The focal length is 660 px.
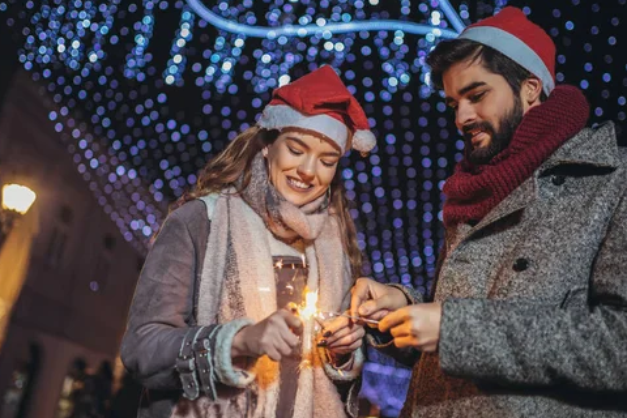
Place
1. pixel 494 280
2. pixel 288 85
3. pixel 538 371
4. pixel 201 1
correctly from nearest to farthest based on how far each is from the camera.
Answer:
pixel 538 371 < pixel 494 280 < pixel 288 85 < pixel 201 1

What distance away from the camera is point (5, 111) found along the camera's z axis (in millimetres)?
17843

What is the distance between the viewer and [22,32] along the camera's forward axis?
315 inches

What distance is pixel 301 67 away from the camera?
26.6ft

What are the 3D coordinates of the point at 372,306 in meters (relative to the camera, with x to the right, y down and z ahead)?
(0.21, 0.35, 2.39)

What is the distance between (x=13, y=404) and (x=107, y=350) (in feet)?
20.8

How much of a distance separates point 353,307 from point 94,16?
5.70 meters

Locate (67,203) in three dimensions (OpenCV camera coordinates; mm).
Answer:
(-8210, -196, 21951)

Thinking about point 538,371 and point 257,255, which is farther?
point 257,255

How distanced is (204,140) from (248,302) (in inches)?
356

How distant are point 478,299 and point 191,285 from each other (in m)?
1.16

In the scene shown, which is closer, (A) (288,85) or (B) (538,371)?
(B) (538,371)

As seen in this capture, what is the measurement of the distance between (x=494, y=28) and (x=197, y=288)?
166 cm

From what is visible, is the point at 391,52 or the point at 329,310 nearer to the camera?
the point at 329,310

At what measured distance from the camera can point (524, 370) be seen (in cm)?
186

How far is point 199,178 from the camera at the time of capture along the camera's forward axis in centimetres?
298

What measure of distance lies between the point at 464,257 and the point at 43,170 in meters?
19.7

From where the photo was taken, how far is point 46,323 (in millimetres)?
21573

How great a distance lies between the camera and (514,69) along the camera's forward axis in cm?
273

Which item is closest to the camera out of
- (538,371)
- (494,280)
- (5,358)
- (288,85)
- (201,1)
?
(538,371)

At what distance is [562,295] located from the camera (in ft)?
6.65

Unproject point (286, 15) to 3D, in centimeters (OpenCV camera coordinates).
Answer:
(-27, -193, 655)

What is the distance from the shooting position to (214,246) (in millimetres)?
2693
